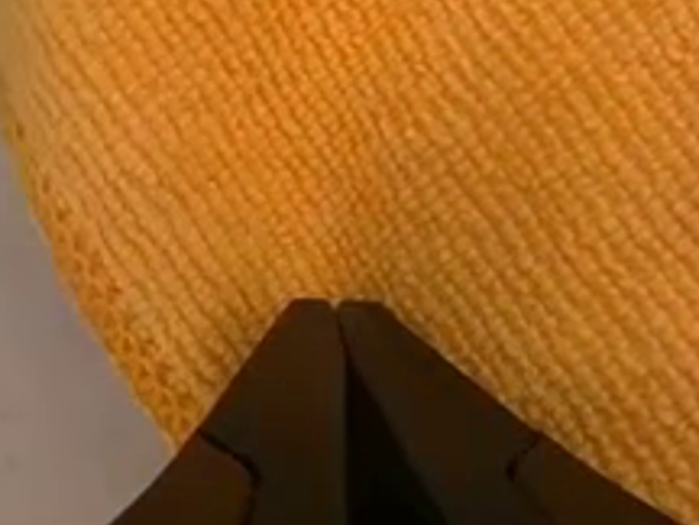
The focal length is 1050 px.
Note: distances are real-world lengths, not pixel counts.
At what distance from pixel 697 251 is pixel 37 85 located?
0.071 meters

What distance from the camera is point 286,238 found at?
0.361ft

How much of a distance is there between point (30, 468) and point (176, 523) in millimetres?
69

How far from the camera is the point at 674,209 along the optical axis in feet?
0.322

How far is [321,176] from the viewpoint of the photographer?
109mm

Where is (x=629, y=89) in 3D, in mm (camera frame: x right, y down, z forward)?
(26, -16, 99)

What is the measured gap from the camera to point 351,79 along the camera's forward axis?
108 mm

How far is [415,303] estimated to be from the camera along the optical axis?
10.6cm

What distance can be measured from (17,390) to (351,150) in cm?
5.2

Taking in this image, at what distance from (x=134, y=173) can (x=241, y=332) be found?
0.068 ft

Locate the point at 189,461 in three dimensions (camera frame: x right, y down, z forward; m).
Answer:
(-0.011, 0.013, 0.072)

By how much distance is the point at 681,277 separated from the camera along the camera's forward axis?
3.86 inches

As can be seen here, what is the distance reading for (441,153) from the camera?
0.342 feet

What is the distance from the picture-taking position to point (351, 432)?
8.7 cm

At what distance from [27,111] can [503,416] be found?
6.5 cm

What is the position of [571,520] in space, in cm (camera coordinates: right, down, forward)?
(1.3, 1.5, 6.7)

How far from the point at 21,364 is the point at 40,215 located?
2.1 cm

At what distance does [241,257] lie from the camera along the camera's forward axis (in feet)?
0.364
